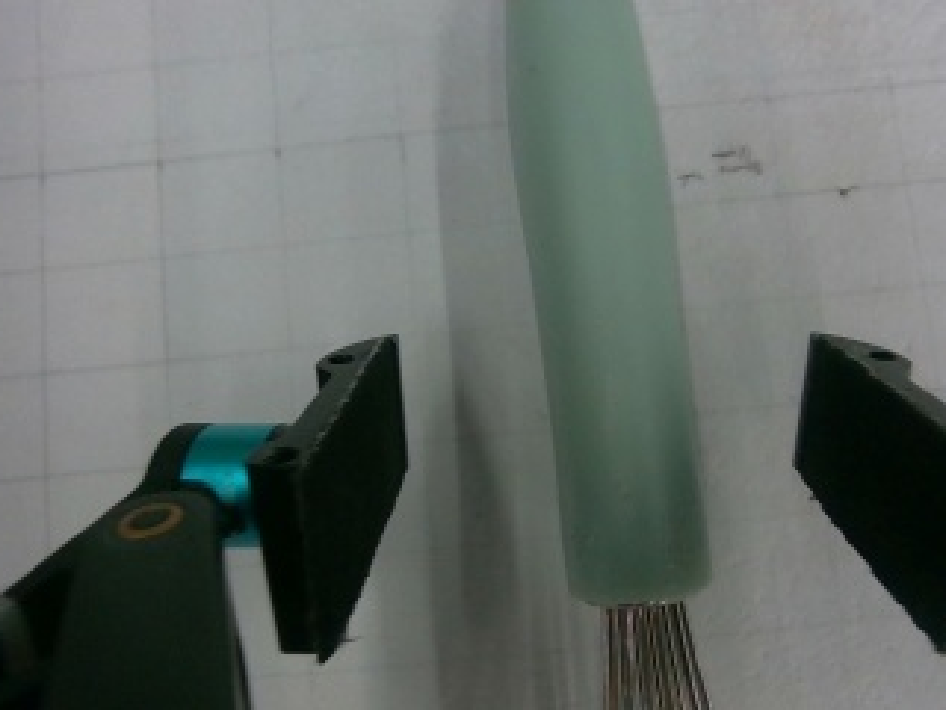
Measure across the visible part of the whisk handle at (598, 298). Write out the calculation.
Real size ≈ 2.4 cm
Edge pixels: (535, 307), (682, 288)
Apparent size = √((682 − 535)² + (307 − 288)²) = 148 px
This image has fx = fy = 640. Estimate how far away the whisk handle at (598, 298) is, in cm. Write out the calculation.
Depth = focal length × real size ÷ apparent size = 640 × 2.4 ÷ 148 = 10.4 cm
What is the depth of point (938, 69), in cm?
12.2
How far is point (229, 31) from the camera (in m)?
0.126
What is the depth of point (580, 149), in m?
0.100
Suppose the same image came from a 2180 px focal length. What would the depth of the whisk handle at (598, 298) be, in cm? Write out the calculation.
Depth = focal length × real size ÷ apparent size = 2180 × 2.4 ÷ 148 = 35.4 cm
